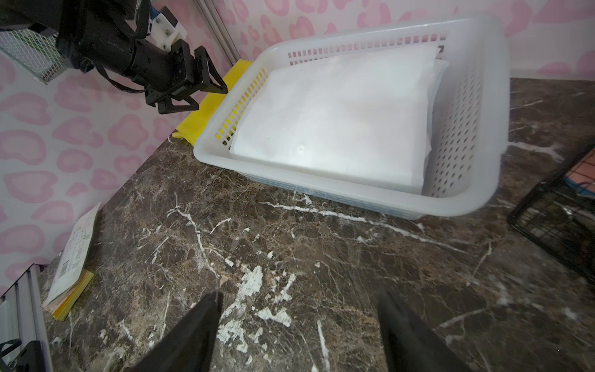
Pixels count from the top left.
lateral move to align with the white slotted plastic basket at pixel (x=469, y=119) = 174 mm to the right.
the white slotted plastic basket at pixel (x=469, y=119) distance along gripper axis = 154 mm.
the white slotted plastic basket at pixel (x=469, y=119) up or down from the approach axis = Up.
